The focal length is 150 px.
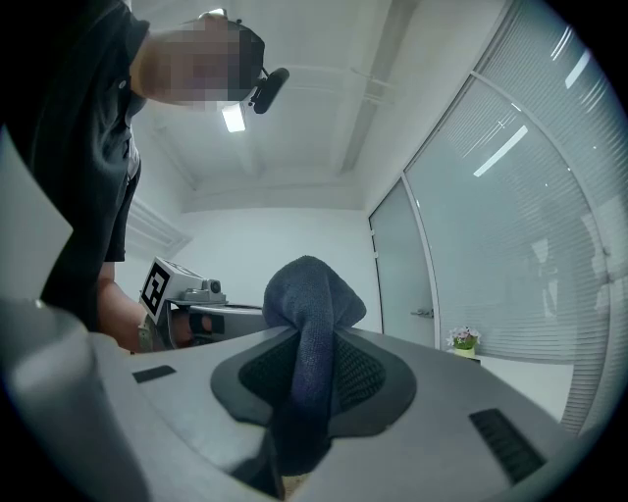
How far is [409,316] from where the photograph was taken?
1.200m

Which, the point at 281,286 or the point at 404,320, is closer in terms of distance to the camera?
the point at 281,286

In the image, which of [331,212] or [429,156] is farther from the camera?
[331,212]

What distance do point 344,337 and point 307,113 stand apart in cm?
244.2

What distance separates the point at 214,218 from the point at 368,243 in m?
2.372

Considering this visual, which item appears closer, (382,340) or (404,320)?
(382,340)

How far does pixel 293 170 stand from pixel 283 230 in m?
1.238

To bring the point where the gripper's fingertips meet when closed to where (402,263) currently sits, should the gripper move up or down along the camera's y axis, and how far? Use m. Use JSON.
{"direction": "down", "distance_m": 0.080}

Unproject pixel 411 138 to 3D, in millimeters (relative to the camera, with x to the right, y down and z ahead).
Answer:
(886, -1028, 1030)

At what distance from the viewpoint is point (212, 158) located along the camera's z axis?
1980 millimetres

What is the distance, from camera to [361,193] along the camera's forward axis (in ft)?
7.448

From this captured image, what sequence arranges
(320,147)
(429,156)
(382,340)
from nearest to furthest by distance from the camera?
(382,340)
(429,156)
(320,147)

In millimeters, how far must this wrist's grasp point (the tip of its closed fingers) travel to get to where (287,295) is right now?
24

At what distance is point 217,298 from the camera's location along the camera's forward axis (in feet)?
0.578

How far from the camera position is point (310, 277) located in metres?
0.108

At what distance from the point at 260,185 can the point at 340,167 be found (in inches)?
55.55

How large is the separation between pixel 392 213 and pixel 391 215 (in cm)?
2.8

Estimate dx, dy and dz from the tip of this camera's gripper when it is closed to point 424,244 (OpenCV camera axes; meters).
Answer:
(0.891, -0.097, 0.939)

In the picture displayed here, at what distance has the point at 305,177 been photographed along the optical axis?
93.71 inches

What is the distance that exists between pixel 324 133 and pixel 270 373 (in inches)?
102.01

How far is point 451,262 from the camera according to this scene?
2.616 feet

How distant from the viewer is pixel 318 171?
2446 millimetres

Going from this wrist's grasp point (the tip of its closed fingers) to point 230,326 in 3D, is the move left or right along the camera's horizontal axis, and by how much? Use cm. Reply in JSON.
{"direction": "left", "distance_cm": 7.5}

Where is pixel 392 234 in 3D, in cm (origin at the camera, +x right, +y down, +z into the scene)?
(85.5, -17.0, 154.3)

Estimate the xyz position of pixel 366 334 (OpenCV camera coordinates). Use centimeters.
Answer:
(3.3, 5.4, 8.5)

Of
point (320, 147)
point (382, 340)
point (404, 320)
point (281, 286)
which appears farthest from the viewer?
point (320, 147)

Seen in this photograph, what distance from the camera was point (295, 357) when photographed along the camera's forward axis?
0.093m
